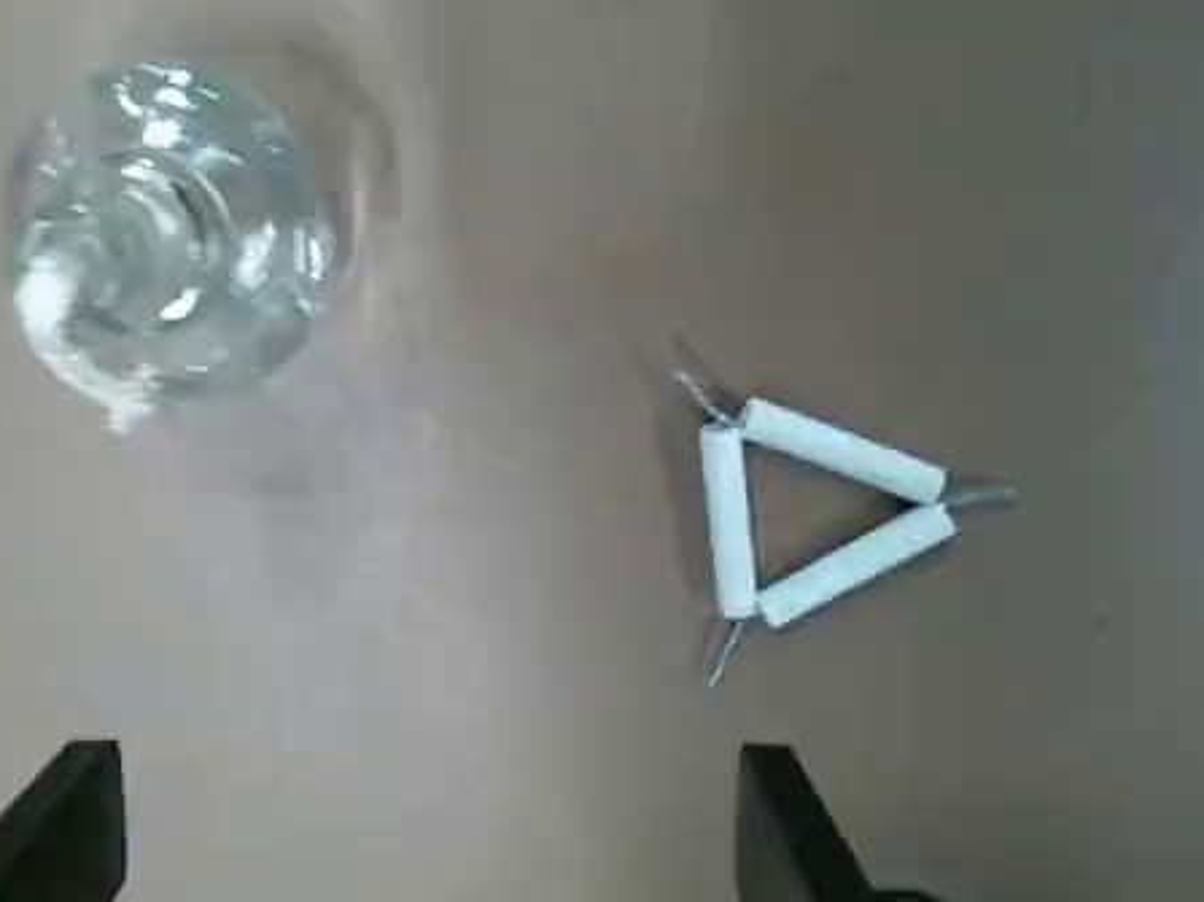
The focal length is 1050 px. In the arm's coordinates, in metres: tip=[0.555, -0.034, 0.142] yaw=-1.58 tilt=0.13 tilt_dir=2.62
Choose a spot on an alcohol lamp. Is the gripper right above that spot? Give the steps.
Alcohol lamp: at (168, 270)
Spot straight below the gripper: (503, 480)
Gap right in the picture ≈ -0.068 m
Gap up in the picture ≈ 0.065 m
Picture right, in the arm's axes = (cos(yaw), sin(yaw)) = (cos(-1.58), sin(-1.58)) = (-0.009, -1.000)
Picture up, in the arm's axes = (-sin(yaw), cos(yaw)) = (1.000, -0.009)
Move = gap right × picture right + gap up × picture up = -0.068 × (-0.009, -1.000) + 0.065 × (1.000, -0.009) = (0.066, 0.067) m
Goal = tip + move = (0.555, -0.034) + (0.066, 0.067) = (0.621, 0.033) m
Distance to move = √(0.066² + 0.067²) = 0.094 m
Lined up (within 0.02 m)? 0.094 ≥ 0.02, so no
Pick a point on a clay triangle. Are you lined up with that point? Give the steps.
Clay triangle: at (825, 523)
Spot straight below the gripper: (503, 480)
Gap right in the picture ≈ 0.089 m
Gap up in the picture ≈ -0.012 m
Picture right, in the arm's axes = (cos(yaw), sin(yaw)) = (cos(-1.58), sin(-1.58)) = (-0.009, -1.000)
Picture up, in the arm's axes = (-sin(yaw), cos(yaw)) = (1.000, -0.009)
Move = gap right × picture right + gap up × picture up = 0.089 × (-0.009, -1.000) + (-0.012) × (1.000, -0.009) = (-0.013, -0.089) m
Goal = tip + move = (0.555, -0.034) + (-0.013, -0.089) = (0.542, -0.123) m
Distance to move = √((-0.013)² + (-0.089)²) = 0.090 m
Lined up (within 0.02 m)? 0.090 ≥ 0.02, so no
